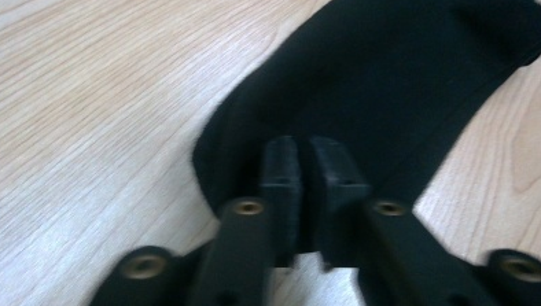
Input: depth of the spot at 62,177
Output: ~103 millimeters
Input: depth of the spot at 359,28
Output: ~138 millimeters
Input: depth of the spot at 405,129
Output: ~118 millimeters
Input: depth of the spot at 7,253
Output: ~93 millimeters
Input: depth of the spot at 54,196
Output: ~101 millimeters
